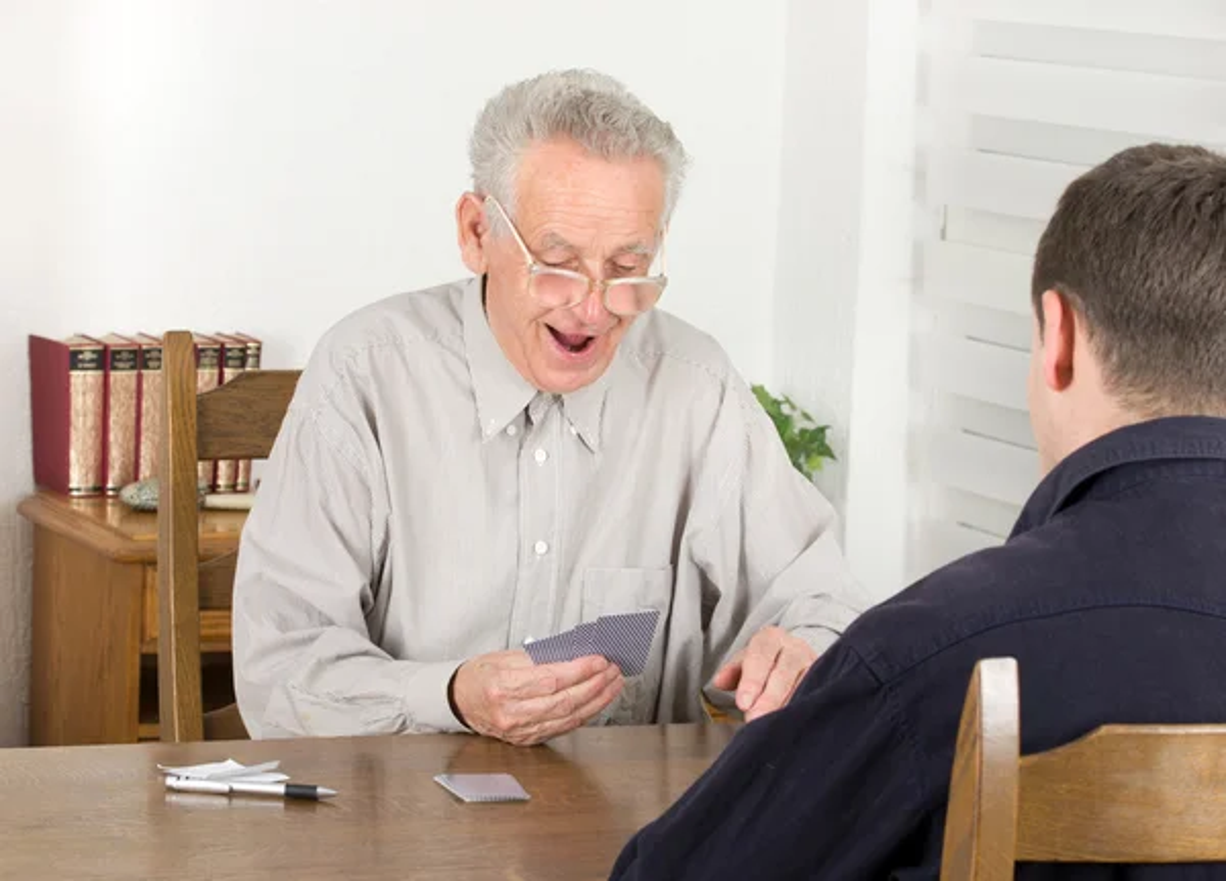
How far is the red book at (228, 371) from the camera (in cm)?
401.8
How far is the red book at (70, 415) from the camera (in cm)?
390.8
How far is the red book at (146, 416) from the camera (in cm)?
393.8
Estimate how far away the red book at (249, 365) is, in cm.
405.5
